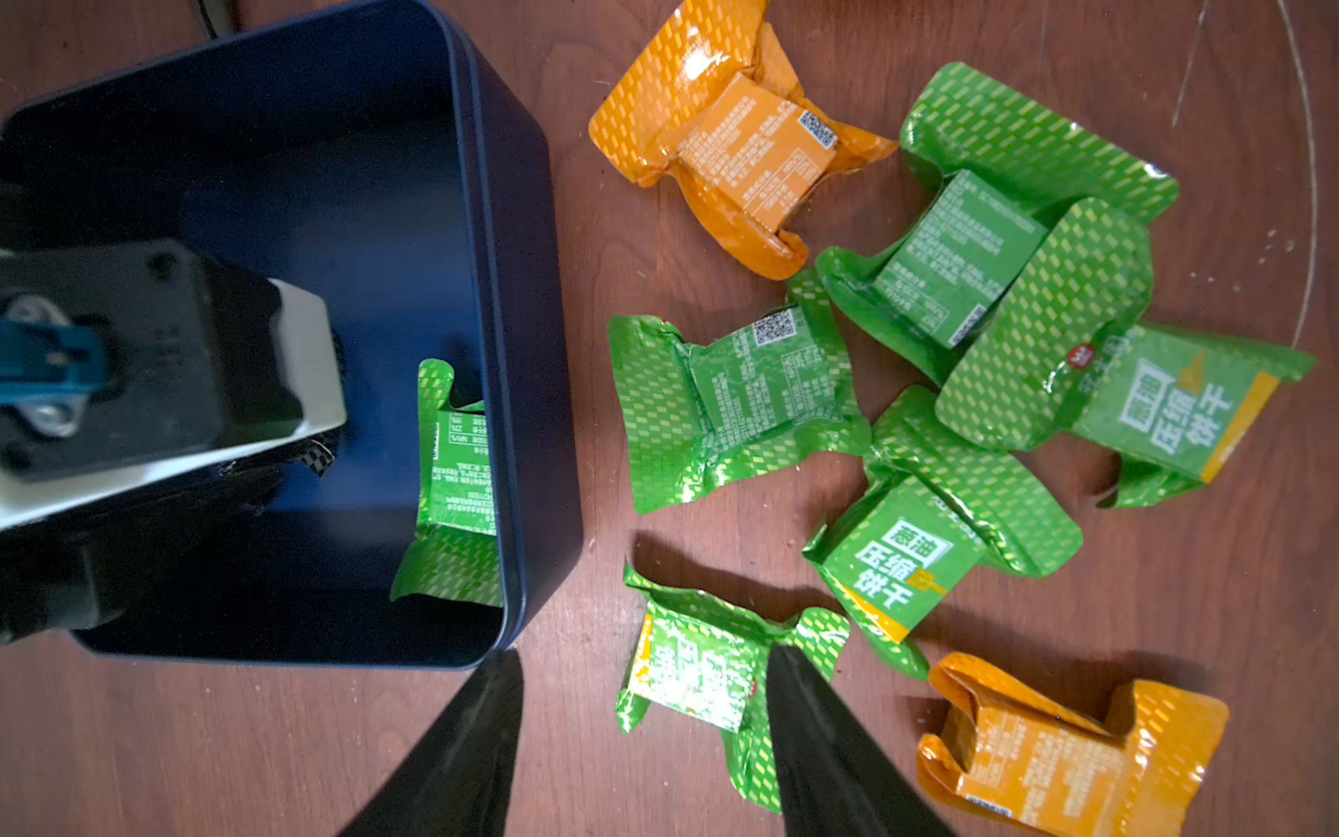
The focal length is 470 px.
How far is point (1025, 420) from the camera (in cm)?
13.9
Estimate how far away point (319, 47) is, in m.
0.15
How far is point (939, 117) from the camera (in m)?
0.14
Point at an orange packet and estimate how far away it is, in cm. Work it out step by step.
Pixel: (713, 62)
Endpoints: (646, 49), (817, 183)
Apparent size = √((817 − 646)² + (183 − 49)²) = 217 px
Real size ≈ 7.0 cm
Depth = focal length × real size ÷ apparent size = 470 × 7.0 ÷ 217 = 15.2 cm
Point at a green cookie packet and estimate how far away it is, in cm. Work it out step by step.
Pixel: (732, 408)
Endpoints: (624, 416), (848, 356)
Apparent size = √((848 − 624)² + (416 − 356)²) = 232 px
Real size ≈ 7.8 cm
Depth = focal length × real size ÷ apparent size = 470 × 7.8 ÷ 232 = 15.8 cm
